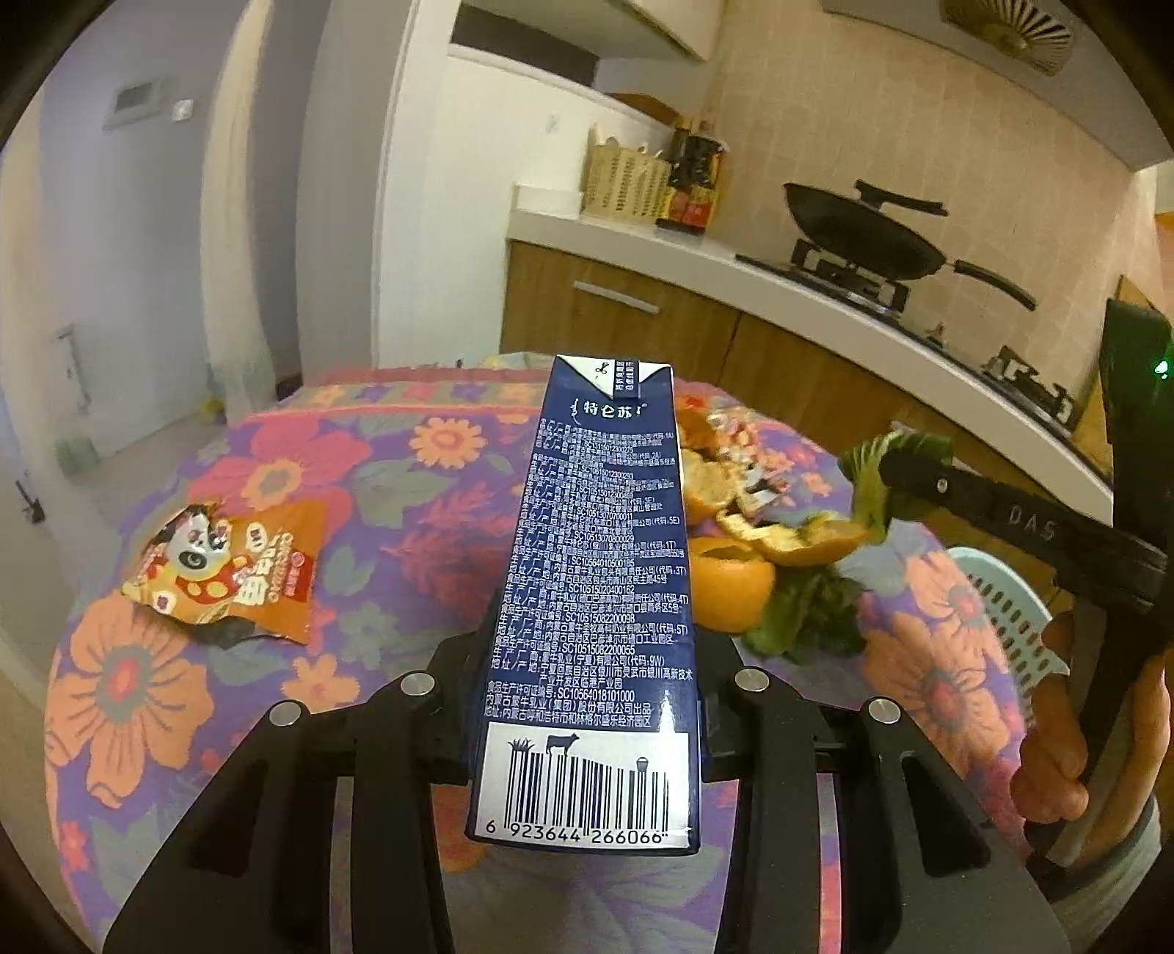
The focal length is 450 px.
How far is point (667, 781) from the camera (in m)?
0.063
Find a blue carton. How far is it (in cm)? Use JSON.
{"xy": [588, 759], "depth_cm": 6.7}
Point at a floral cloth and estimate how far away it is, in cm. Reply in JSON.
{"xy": [417, 461], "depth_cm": 26.0}
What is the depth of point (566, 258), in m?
0.618
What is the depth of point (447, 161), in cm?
47.6
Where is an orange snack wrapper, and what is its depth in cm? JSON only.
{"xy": [205, 568], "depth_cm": 14.9}
